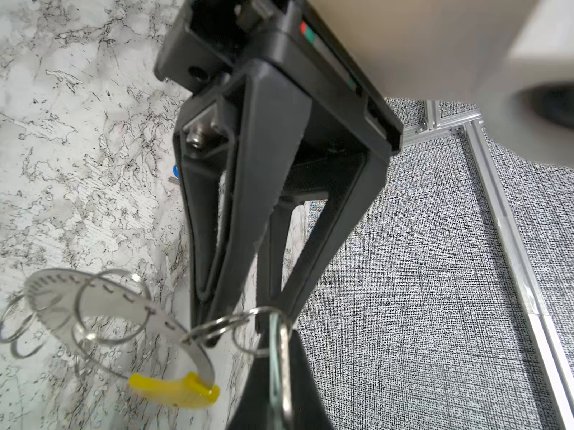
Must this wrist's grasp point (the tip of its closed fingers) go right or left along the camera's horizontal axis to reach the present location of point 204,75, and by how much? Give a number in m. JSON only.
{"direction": "left", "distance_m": 0.030}

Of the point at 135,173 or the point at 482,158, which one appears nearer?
the point at 135,173

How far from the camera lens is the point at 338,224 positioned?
0.307 ft

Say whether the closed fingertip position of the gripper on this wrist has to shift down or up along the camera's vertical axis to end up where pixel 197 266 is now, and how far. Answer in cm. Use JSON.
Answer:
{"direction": "up", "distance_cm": 3.0}

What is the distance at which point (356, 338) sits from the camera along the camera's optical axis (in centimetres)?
59.5

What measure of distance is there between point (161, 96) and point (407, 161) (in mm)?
685

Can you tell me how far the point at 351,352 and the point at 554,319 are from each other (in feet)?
1.24

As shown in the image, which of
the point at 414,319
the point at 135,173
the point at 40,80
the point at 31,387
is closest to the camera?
the point at 31,387

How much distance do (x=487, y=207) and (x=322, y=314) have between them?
0.47 meters

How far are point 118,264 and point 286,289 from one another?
0.27m

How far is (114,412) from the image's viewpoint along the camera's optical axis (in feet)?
0.86

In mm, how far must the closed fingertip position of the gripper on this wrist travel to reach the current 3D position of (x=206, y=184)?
67

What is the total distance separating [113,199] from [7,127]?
104 mm

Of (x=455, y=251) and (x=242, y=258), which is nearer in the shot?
(x=242, y=258)

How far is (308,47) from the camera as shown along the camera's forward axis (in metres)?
0.07

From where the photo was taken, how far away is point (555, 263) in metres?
0.48

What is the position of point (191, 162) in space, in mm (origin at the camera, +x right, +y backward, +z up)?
(-40, -99, 21)

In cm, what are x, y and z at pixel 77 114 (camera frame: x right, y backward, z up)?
(-23.5, -26.2, 10.6)

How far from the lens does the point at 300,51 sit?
0.07m

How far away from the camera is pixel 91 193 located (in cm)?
26.6

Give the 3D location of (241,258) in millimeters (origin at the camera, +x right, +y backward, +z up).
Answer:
(-14, -75, -13)

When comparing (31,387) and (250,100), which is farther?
(31,387)

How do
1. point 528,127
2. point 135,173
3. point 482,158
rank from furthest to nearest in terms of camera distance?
point 482,158 → point 135,173 → point 528,127

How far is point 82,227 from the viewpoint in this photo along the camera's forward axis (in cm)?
25.6

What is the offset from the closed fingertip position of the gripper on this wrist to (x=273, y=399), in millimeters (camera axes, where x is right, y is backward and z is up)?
(-1, 33, 3)

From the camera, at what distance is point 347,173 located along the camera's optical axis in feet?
0.32

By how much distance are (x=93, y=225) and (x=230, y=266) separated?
0.899ft
